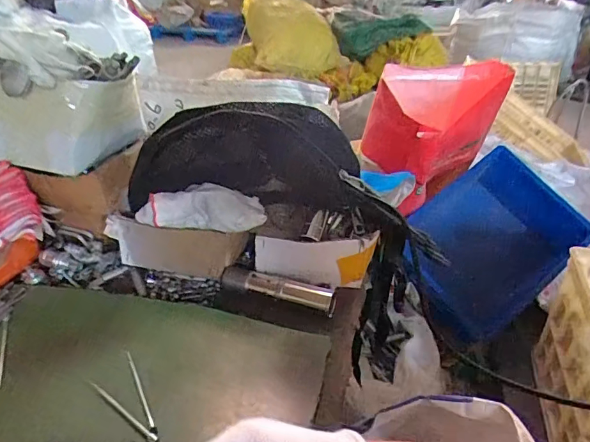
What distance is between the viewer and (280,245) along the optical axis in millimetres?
483

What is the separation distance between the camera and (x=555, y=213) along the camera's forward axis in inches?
43.25

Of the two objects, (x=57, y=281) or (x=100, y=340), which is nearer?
(x=100, y=340)

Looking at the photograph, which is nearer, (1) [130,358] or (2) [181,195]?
(1) [130,358]

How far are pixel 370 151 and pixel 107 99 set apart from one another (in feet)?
2.012

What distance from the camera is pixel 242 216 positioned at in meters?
0.459

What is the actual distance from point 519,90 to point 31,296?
2.014 m

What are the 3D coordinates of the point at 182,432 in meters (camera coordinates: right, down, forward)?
(-0.086, 0.163, 0.350)

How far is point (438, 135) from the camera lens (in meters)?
0.858

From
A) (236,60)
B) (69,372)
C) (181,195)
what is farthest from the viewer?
(236,60)

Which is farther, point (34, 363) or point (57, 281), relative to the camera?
point (57, 281)

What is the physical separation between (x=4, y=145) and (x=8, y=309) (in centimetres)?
16.9

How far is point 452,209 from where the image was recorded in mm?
1067

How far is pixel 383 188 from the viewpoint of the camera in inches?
33.63

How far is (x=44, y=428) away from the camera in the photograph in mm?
348

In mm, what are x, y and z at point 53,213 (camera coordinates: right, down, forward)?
(-274, -9, 518)

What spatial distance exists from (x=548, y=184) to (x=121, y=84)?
1.132 metres

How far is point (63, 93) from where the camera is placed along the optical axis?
17.24 inches

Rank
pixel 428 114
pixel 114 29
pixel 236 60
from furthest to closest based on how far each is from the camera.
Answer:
1. pixel 236 60
2. pixel 114 29
3. pixel 428 114

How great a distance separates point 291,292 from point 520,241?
805 millimetres

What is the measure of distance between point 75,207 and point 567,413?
2.689ft

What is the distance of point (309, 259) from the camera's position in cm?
49.1

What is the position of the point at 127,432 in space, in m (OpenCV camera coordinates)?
(-0.127, 0.160, 0.346)
